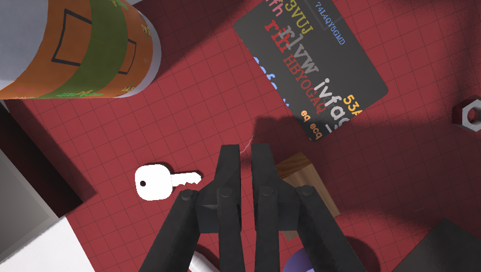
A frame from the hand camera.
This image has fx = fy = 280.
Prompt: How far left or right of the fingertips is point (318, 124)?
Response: Right: 4.5 centimeters

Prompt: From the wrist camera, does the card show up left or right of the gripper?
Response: Right

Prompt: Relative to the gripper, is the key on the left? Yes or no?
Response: Yes

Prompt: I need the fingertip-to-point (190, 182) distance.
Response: 5.0 centimeters

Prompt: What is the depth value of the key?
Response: 17.4 centimeters

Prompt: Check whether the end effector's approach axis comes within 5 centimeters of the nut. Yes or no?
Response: No

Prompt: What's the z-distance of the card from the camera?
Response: 16.4 centimeters

